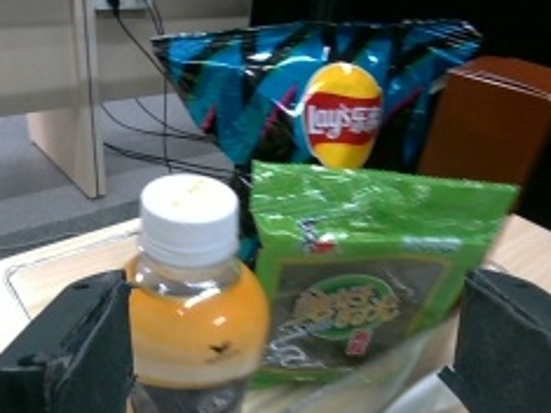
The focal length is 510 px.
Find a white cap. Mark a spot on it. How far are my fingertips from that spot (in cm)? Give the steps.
Where the fingertips would meet: at (298, 299), depth ≈ 11.4 cm
White cap: at (188, 238), depth ≈ 15.1 cm
Ahead = object depth - fingertip depth = 15.1 - 11.4 = 3.7 cm
Right of the fingertips ≈ -2.9 cm
Down from the fingertips ≈ -1.6 cm
Distance = √(ahead² + right² + down²) = √(3.7² + (-2.9)² + (-1.6)²) = 5.0 cm
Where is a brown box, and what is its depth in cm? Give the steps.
Position in the image: (505, 95)
Edges: (436, 105), (546, 140)
Size in pixels = √((546 - 436)² + (140 - 105)²) = 115 px
Actual size ≈ 5.1 cm
Distance = focal length · actual size / size in pixels = 510 · 5.1 / 115 = 22.6 cm
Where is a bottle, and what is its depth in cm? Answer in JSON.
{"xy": [198, 303], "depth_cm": 16.1}
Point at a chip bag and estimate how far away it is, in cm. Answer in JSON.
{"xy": [373, 235], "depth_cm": 22.4}
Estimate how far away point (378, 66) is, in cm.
27.2
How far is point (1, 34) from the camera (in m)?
1.262
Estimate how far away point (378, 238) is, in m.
0.224
